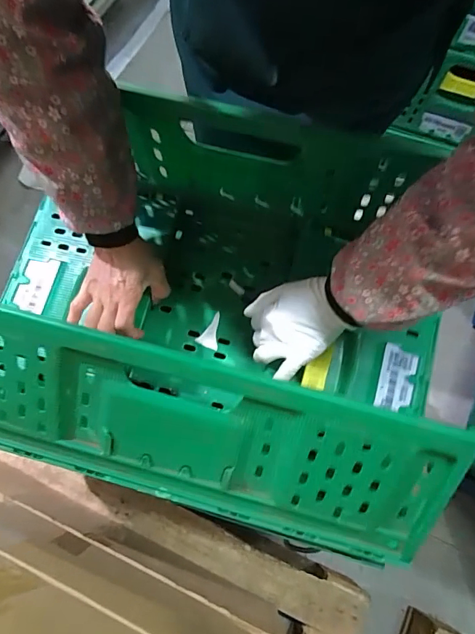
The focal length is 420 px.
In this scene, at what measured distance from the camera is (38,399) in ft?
1.507

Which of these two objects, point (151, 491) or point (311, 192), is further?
point (311, 192)

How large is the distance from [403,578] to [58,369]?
0.939m

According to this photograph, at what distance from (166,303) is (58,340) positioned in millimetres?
183

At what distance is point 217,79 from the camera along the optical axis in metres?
0.581

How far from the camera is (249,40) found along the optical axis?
536 millimetres

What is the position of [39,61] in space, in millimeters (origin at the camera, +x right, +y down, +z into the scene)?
(-162, -205, 349)

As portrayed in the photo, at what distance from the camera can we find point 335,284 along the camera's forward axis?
426 mm

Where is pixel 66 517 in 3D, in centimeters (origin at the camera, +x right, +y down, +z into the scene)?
(-34.4, 40.1, 80.5)

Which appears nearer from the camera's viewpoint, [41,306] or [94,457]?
[94,457]

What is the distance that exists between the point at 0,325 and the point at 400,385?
1.544ft

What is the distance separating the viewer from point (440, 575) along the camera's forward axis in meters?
0.949

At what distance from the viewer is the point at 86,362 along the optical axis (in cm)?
43.8

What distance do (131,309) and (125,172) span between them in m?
0.149

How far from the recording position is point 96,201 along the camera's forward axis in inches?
17.72

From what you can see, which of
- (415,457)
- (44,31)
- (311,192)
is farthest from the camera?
(311,192)

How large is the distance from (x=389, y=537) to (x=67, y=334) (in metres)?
0.413

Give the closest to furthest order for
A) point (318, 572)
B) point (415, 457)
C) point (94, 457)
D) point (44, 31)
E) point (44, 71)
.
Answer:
point (44, 31)
point (44, 71)
point (415, 457)
point (94, 457)
point (318, 572)

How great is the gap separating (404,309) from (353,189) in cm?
20.4

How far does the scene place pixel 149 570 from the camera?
0.638m

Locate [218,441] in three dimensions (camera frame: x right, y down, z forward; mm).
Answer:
(-22, 138, 450)

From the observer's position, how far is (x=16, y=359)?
442 millimetres

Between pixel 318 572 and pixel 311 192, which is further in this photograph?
pixel 318 572
